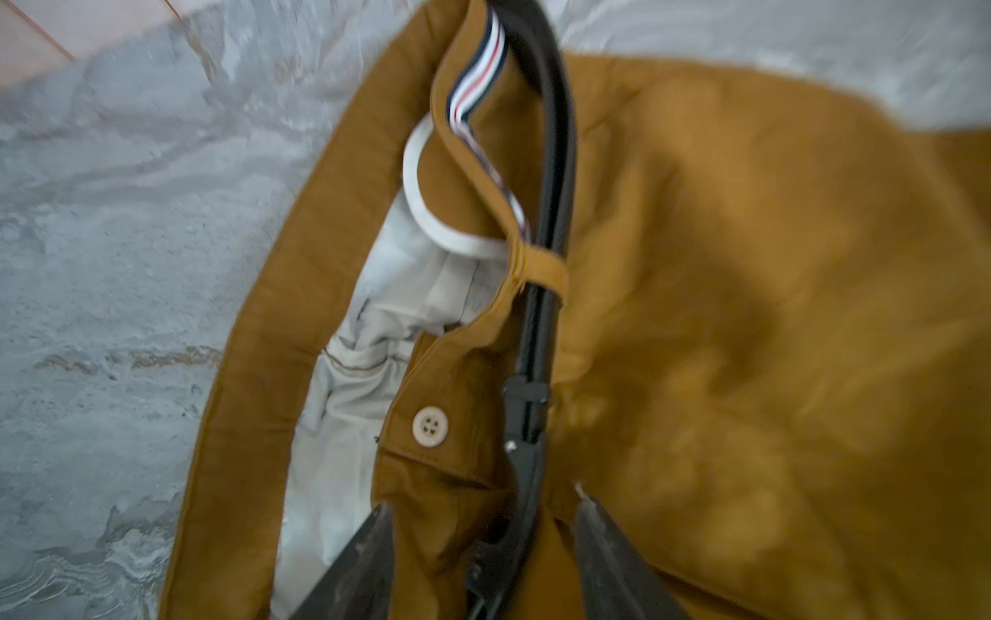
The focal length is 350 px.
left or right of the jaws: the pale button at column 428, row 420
left
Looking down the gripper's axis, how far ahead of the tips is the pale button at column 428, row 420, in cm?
roughly 4.6 centimetres
